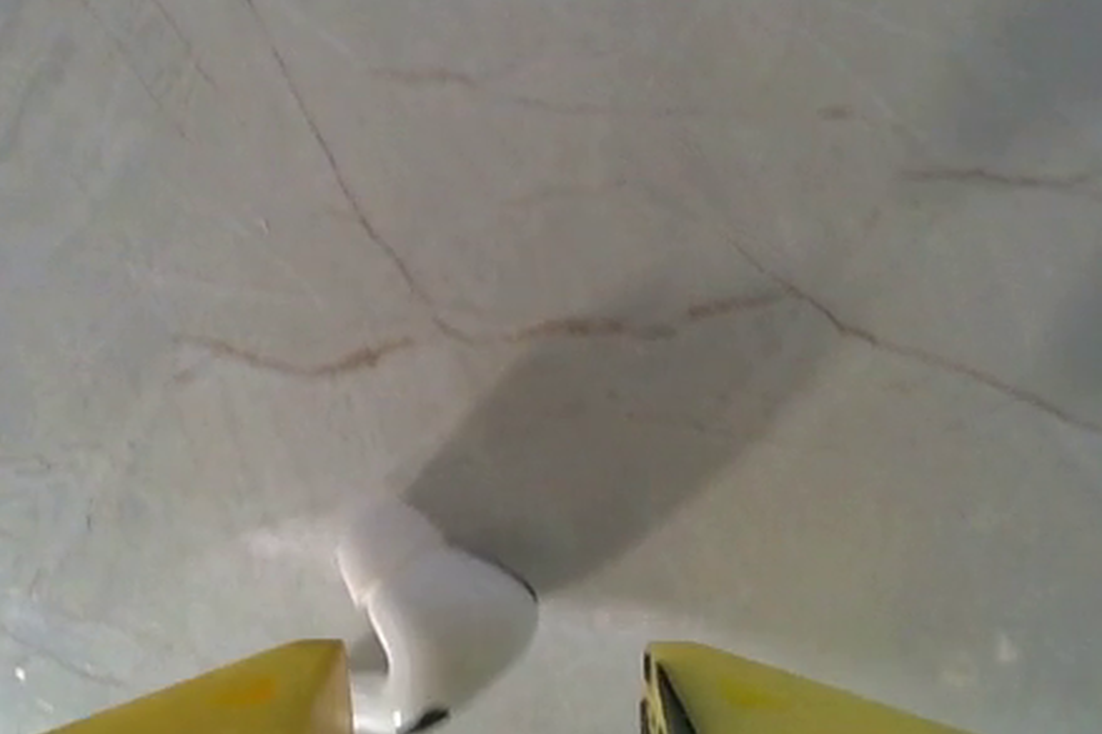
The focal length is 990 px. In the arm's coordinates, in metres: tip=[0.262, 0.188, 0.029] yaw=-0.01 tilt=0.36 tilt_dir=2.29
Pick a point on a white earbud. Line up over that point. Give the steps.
White earbud: pixel (449, 617)
Going straight down, the gripper lands at: (528, 618)
Gap right in the image ~ -0.007 m
Gap up in the image ~ 0.002 m
Image right, in the arm's axes = (cos(yaw), sin(yaw)) = (cos(-0.01), sin(-0.01)) = (1.000, -0.010)
Image up, in the arm's axes = (-sin(yaw), cos(yaw)) = (0.010, 1.000)
Move = gap right * image right + gap up * image up = -0.007 * (1.000, -0.010) + 0.002 * (0.010, 1.000) = (-0.007, 0.002) m
Target = tip + move = (0.262, 0.188) + (-0.007, 0.002) = (0.255, 0.190) m
Length of the move = sqrt((-0.007)**2 + 0.002**2) = 0.007 m
Lined up already (within 0.02 m)? 0.007 < 0.02, so yes
